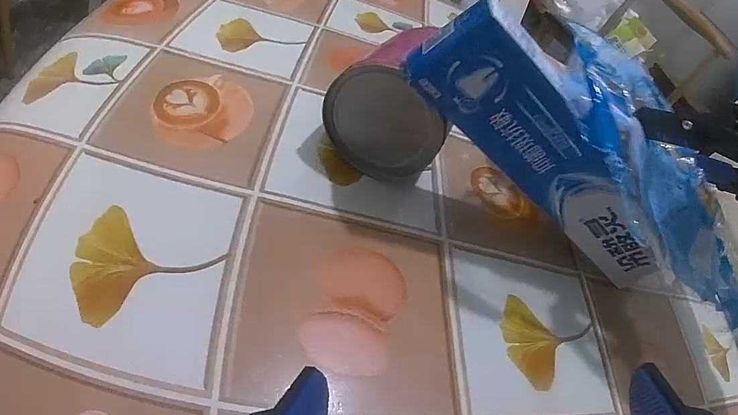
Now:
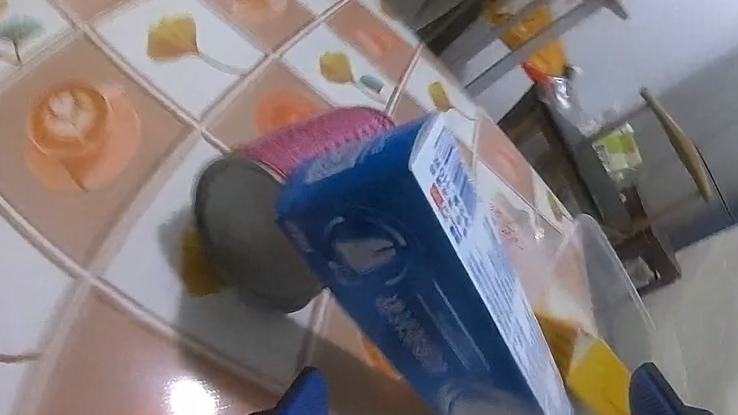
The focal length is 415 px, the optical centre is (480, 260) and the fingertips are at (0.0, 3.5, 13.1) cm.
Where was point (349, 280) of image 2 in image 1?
[469, 109]
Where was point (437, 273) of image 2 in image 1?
[526, 81]
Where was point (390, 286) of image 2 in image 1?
[498, 102]
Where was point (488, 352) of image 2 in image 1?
[575, 138]
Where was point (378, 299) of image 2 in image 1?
[492, 117]
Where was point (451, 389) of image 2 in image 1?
[558, 186]
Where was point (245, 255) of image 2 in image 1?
[375, 143]
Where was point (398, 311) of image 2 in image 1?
[507, 122]
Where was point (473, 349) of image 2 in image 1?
[565, 140]
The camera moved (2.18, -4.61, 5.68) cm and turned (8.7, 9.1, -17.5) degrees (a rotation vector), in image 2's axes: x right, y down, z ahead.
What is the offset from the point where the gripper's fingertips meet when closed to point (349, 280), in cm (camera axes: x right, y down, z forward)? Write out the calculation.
In image 1: (469, 109)
Lens distortion: too large to triangulate
Depth by eye ≈ 11.6 cm
Right of the camera = (x − centre x) × depth ÷ focal length = (349 − 480) × 11.6 ÷ 415 = -3.7 cm
Down from the camera = (y − centre y) × depth ÷ focal length = (280 − 260) × 11.6 ÷ 415 = 0.6 cm
From the fingertips = (right, down, depth) − fingertips = (-3.7, 0.6, 11.6) − (0.0, 3.5, 13.1) = (-3.7, -2.9, -1.5) cm
Is that point where the fingertips would close? no
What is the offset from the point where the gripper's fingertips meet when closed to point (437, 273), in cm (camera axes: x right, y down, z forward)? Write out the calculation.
In image 1: (526, 81)
Lens distortion: too large to triangulate
Depth by eye ≈ 11.1 cm
Right of the camera = (x − centre x) × depth ÷ focal length = (437 − 480) × 11.1 ÷ 415 = -1.2 cm
Down from the camera = (y − centre y) × depth ÷ focal length = (273 − 260) × 11.1 ÷ 415 = 0.3 cm
From the fingertips = (right, down, depth) − fingertips = (-1.2, 0.3, 11.1) − (0.0, 3.5, 13.1) = (-1.2, -3.2, -2.0) cm
Is that point where the fingertips would close? no
